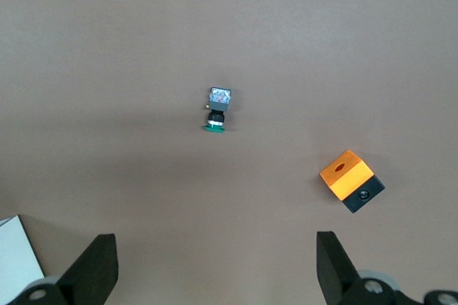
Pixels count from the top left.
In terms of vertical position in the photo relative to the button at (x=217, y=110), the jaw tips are further down.
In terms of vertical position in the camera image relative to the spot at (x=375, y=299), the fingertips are further up.
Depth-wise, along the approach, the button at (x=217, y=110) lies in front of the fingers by 44.4 centimeters.
